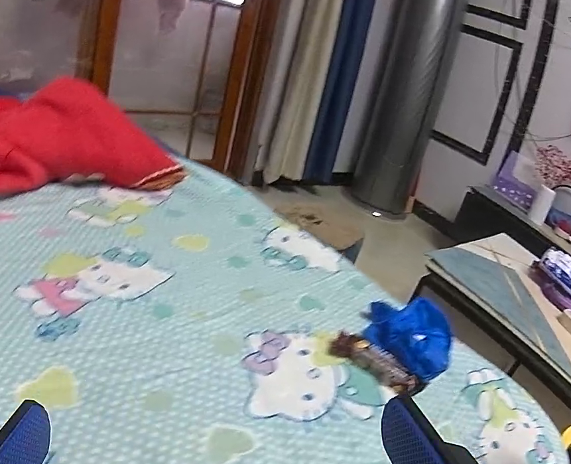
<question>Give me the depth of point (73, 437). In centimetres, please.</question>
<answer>16.9</answer>
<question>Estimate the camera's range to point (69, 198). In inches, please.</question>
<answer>15.8</answer>
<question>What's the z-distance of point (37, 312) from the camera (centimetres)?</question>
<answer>24.0</answer>
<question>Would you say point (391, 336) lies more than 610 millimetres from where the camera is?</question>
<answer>Nope.</answer>
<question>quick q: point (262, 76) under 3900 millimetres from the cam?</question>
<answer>Yep.</answer>
